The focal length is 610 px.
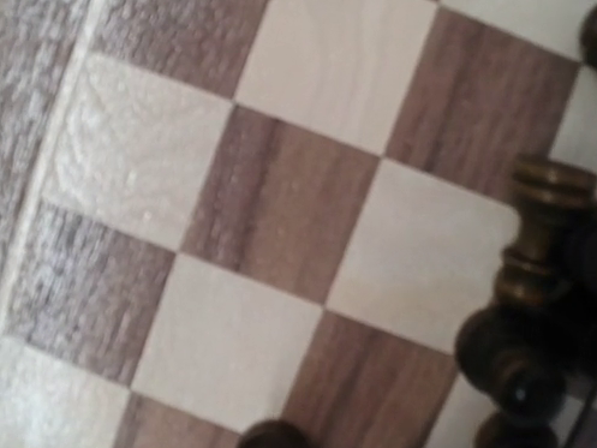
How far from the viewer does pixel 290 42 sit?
0.362 feet

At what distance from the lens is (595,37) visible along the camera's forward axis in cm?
10.1

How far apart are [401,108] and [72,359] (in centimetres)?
8.2

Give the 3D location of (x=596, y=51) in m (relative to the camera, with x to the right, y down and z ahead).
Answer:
(0.054, -0.031, 0.103)

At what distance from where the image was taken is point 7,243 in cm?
11.6

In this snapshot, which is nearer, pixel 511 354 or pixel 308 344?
pixel 511 354

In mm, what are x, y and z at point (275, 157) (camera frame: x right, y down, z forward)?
(-4, -12, 113)

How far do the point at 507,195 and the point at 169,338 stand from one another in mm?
71

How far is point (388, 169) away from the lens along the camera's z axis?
0.11 m

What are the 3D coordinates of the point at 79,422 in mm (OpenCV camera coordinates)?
(-45, 42, 121)

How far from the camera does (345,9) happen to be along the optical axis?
11.0 cm

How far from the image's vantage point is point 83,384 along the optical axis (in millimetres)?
119

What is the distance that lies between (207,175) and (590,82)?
7.5 cm

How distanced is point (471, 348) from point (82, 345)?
0.08 meters

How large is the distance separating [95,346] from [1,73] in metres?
0.06

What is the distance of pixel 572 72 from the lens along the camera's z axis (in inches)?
4.34

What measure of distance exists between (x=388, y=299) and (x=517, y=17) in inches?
2.31

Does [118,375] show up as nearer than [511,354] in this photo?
No

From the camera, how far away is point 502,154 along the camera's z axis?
112mm

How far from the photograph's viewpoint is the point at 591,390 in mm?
118
